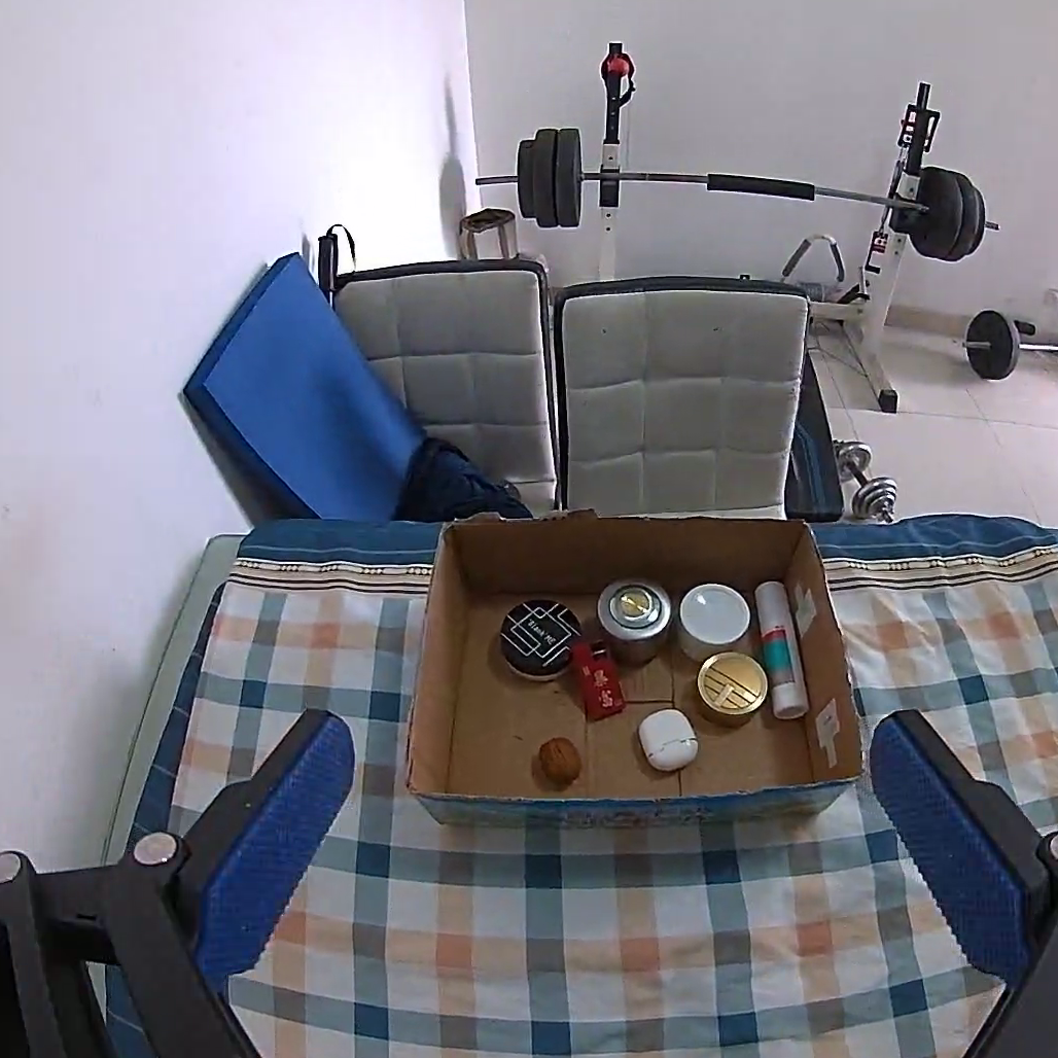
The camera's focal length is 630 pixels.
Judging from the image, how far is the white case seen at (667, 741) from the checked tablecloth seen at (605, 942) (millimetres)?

approx 178 millimetres

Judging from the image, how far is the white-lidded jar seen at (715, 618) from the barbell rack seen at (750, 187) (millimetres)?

approx 1619 millimetres

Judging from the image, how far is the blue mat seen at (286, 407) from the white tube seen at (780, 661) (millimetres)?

approx 702 millimetres

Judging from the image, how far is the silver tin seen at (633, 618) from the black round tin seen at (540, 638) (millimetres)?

approx 86 millimetres

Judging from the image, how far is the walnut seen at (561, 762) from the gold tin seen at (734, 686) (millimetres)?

approx 163 millimetres

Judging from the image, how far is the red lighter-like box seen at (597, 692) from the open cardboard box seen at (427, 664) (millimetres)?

approx 155 millimetres

